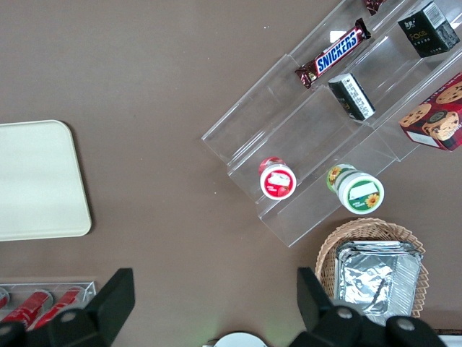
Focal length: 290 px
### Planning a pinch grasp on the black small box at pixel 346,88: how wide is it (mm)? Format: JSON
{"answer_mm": 38}

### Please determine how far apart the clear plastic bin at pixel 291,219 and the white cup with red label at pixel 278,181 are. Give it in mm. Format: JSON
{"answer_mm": 202}

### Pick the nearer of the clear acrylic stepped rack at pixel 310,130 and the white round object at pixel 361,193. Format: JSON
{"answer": "white round object"}

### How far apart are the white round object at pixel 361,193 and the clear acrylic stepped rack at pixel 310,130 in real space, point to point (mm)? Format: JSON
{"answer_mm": 255}

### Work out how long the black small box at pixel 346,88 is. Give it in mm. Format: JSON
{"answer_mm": 78}

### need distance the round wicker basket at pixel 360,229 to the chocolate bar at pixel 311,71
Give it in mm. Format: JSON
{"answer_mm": 356}

